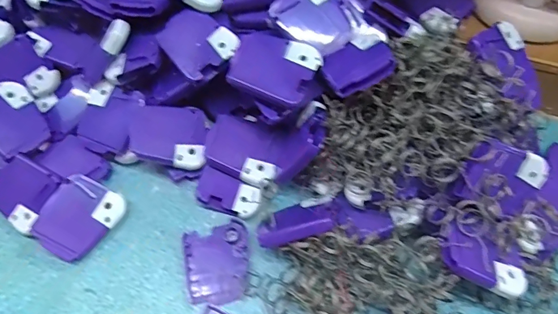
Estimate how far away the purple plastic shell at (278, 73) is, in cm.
31.1
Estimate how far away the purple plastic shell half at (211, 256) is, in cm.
32.7
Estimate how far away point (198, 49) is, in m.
0.337
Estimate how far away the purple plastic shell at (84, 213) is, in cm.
33.4
